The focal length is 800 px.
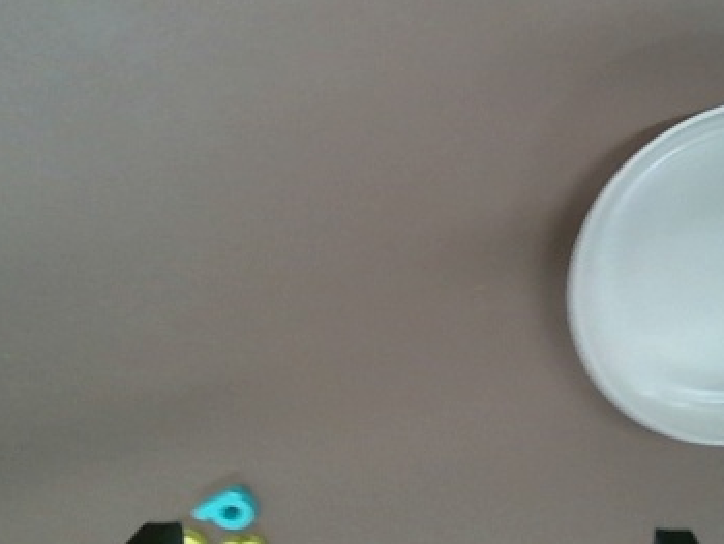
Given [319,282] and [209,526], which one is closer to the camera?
[319,282]

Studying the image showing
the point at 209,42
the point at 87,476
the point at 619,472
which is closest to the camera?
the point at 209,42

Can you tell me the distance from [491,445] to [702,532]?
0.151 meters

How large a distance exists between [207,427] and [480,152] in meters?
0.227

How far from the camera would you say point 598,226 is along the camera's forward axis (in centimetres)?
40.3

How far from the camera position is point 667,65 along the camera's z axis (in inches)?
15.31

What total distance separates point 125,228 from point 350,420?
0.542 ft

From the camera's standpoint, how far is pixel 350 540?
1.669ft

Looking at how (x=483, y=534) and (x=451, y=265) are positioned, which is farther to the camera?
(x=483, y=534)

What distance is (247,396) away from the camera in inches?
18.82

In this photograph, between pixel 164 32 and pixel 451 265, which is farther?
pixel 451 265

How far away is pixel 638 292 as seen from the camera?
1.405ft

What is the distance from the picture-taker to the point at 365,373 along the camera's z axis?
0.466 metres

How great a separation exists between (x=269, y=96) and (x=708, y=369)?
28.6 centimetres

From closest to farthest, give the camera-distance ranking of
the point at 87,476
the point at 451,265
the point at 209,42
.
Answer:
the point at 209,42
the point at 451,265
the point at 87,476

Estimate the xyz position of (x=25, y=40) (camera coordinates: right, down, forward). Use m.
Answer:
(-0.164, -0.114, 0.418)

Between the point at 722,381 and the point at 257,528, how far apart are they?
11.65 inches

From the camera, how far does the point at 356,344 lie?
1.509 feet

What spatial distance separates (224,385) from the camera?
1.565 ft

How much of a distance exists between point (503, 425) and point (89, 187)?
26.4 cm

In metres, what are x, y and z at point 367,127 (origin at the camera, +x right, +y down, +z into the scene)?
(0.003, -0.075, 0.416)

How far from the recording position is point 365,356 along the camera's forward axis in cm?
46.3

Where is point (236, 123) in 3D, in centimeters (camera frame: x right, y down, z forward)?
(-6.3, -7.6, 42.2)
